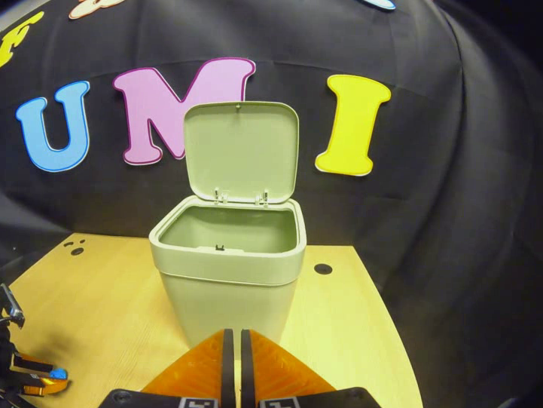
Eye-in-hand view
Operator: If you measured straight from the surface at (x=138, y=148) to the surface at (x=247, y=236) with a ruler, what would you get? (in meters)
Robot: about 0.386 meters
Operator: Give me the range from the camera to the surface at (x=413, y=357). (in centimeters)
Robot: about 52.0 centimeters
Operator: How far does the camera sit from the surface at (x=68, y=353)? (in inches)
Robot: about 10.0 inches
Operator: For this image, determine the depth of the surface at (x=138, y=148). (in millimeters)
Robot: about 546 millimeters
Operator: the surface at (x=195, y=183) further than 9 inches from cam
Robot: yes
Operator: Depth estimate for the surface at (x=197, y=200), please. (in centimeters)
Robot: about 42.4 centimeters
